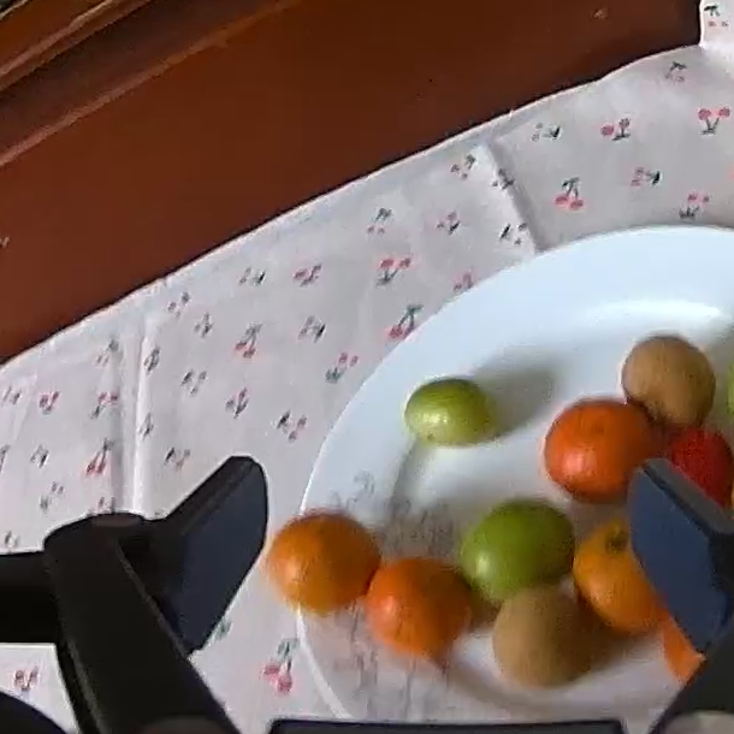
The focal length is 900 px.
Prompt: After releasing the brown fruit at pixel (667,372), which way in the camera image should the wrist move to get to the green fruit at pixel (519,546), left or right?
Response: Left

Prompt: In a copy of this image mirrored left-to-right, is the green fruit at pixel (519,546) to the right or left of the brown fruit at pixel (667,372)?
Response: Right

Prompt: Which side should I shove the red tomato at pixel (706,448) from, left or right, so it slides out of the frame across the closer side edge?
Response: Left

